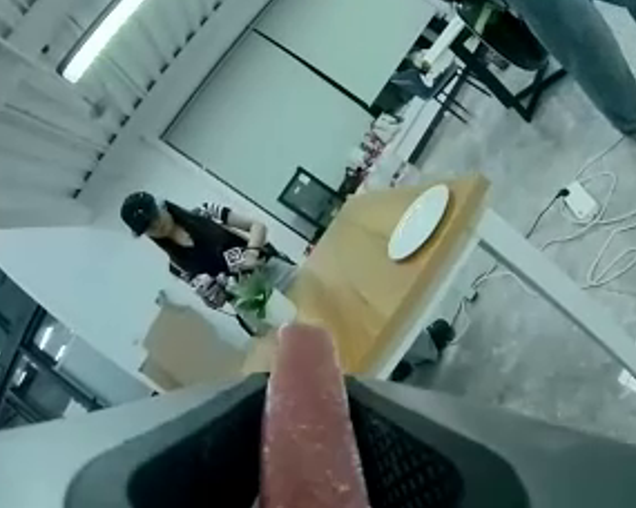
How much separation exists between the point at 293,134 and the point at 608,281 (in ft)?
11.974

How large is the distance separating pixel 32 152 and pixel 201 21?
2.514m

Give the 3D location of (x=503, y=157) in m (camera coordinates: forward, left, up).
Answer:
(2.101, -1.282, 0.645)

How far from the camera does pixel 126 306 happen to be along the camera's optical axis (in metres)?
3.733

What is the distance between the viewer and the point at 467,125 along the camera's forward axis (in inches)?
117.36

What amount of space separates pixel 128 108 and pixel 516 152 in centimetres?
389.2

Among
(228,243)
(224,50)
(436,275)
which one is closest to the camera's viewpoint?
(436,275)

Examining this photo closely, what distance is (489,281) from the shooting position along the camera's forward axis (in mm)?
1575

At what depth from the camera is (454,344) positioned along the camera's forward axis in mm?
1562

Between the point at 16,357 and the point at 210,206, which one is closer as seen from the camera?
the point at 210,206

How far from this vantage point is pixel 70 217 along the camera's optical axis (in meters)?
3.064

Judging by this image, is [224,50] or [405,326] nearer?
[405,326]

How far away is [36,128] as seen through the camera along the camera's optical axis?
2.156 m

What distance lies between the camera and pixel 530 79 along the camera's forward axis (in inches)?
89.87

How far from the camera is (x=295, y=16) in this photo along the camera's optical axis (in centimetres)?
381.2

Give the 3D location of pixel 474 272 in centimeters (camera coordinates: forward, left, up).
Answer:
(172.6, -83.4, -11.1)

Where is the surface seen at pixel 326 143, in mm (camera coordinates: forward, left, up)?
(4049, -118, 1377)

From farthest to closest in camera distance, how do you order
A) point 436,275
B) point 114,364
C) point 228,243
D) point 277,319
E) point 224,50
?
point 114,364, point 224,50, point 228,243, point 277,319, point 436,275

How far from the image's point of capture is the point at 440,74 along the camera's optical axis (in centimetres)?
309.8

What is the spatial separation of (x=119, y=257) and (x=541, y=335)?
4.079 m

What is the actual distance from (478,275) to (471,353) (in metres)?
0.447

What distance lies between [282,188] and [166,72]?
2032 millimetres

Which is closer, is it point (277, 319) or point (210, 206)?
point (277, 319)
